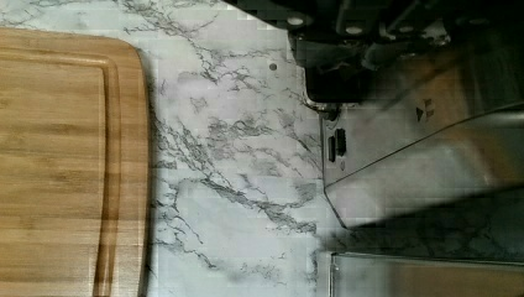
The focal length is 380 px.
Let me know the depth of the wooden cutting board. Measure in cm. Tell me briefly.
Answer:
The wooden cutting board is at a depth of 23.9 centimeters.
